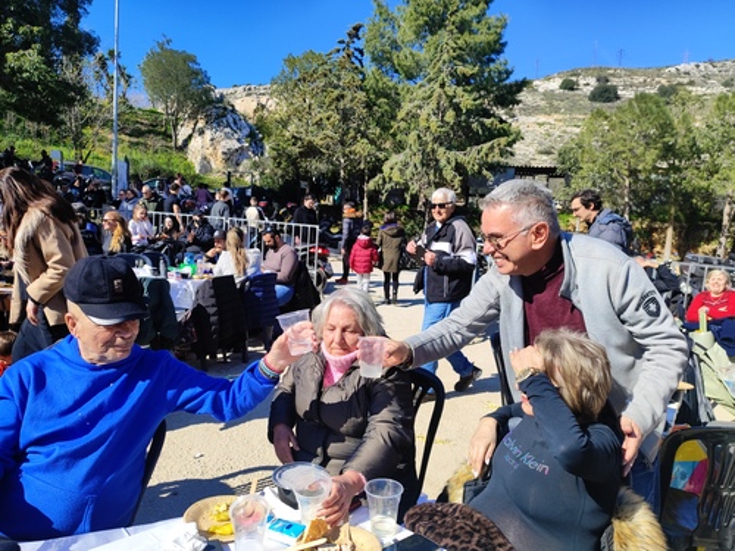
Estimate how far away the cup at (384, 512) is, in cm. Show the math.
Endpoints: (392, 479), (383, 544)
Real span ≈ 13.9 cm
Span in the image = sqrt((392 - 383)^2 + (544 - 479)^2) = 66 px
Focal length ≈ 510 px
Distance from the camera = focal length * real span / span in the image = 510 * 13.9 / 66 = 107.4 cm
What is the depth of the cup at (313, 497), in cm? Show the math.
Endpoints: (309, 466), (309, 524)
Real span ≈ 11.5 cm
Span in the image = 524 - 466 = 58 px
Distance from the camera = focal length * real span / span in the image = 510 * 11.5 / 58 = 101.1 cm
